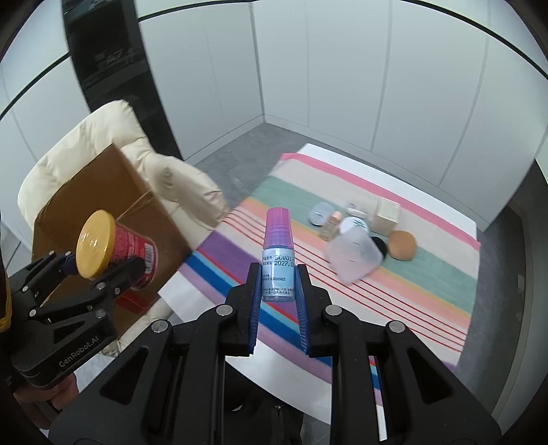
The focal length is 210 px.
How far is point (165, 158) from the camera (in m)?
0.475
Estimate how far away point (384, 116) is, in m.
0.925
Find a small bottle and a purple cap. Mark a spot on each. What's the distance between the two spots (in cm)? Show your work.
Small bottle: at (278, 254), depth: about 11.6 cm
Purple cap: at (278, 218), depth: about 13.2 cm
Offset in the image plane: about 2.0 cm
Depth offset = 13.2 - 11.6 = 1.6 cm
Distance = sqrt(offset in the image plane^2 + depth offset^2) = sqrt(2.0^2 + 1.6^2) = 2.6 cm
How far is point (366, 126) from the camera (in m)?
1.045
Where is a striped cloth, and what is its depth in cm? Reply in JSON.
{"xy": [428, 292], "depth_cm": 29.0}
